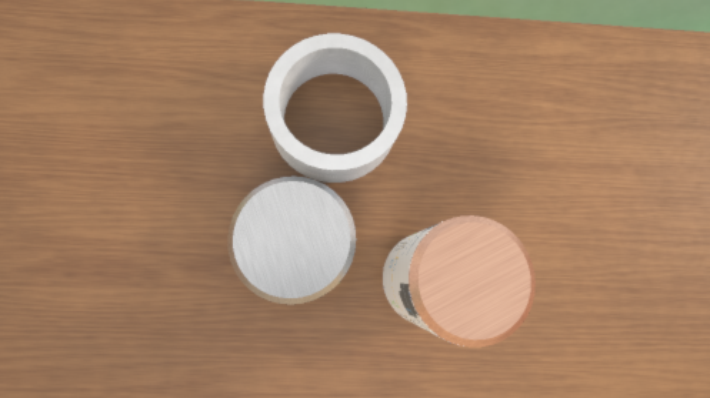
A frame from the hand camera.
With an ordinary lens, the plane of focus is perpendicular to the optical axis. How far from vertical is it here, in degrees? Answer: 81
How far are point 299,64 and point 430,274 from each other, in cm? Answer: 18.1
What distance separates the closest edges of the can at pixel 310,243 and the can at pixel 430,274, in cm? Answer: 2.4
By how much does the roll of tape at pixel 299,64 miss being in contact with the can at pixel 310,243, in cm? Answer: 0.5
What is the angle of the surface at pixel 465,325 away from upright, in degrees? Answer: 90
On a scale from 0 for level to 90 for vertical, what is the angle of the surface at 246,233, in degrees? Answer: 0
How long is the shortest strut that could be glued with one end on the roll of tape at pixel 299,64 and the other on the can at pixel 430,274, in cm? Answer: 5.6
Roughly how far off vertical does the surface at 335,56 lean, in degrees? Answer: 0
